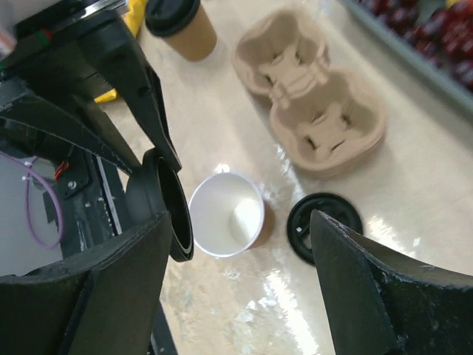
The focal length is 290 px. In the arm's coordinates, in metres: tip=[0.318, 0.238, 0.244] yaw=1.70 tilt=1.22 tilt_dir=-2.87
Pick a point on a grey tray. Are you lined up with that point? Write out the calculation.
Grey tray: pixel (437, 79)
Spot straight below the gripper: (305, 249)
Gap right in the image ≈ 0.148 m
Gap up in the image ≈ 0.152 m
Image right, in the arm's axes = (cos(yaw), sin(yaw)) = (cos(1.70), sin(1.70)) = (-0.129, 0.992)
Image up, in the arm's axes = (-sin(yaw), cos(yaw)) = (-0.992, -0.129)
Move = gap right * image right + gap up * image up = 0.148 * (-0.129, 0.992) + 0.152 * (-0.992, -0.129) = (-0.170, 0.127) m
Target = tip + move = (0.318, 0.238) + (-0.170, 0.127) = (0.148, 0.365) m
Distance to move = sqrt((-0.170)^2 + 0.127^2) = 0.212 m
Lined up (within 0.02 m)? 0.212 >= 0.02, so no
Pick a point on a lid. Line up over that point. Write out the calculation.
Lid: pixel (168, 16)
Spot straight below the gripper: (305, 249)
Gap right in the image ≈ -0.143 m
Gap up in the image ≈ 0.298 m
Image right, in the arm's axes = (cos(yaw), sin(yaw)) = (cos(1.70), sin(1.70)) = (-0.129, 0.992)
Image up, in the arm's axes = (-sin(yaw), cos(yaw)) = (-0.992, -0.129)
Move = gap right * image right + gap up * image up = -0.143 * (-0.129, 0.992) + 0.298 * (-0.992, -0.129) = (-0.277, -0.180) m
Target = tip + move = (0.318, 0.238) + (-0.277, -0.180) = (0.041, 0.058) m
Distance to move = sqrt((-0.277)^2 + (-0.180)^2) = 0.330 m
Lined up to begin with (within 0.02 m)? 0.330 >= 0.02, so no
